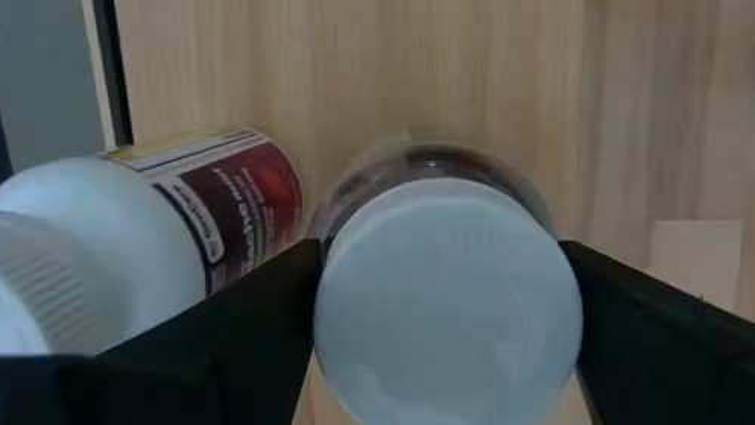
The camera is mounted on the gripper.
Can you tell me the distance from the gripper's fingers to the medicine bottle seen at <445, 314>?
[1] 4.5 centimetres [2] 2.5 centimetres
2
